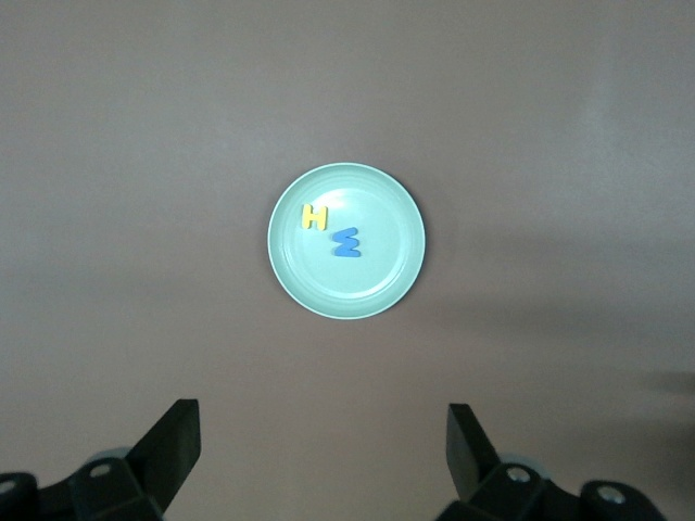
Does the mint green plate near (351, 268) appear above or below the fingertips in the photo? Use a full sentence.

In the photo, the mint green plate near (351, 268) is above the fingertips.

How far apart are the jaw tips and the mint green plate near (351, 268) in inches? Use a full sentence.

The distance from the fingertips to the mint green plate is 15.7 in.

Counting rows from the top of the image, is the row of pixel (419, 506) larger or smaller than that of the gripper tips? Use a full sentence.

The row number is larger for pixel (419, 506).

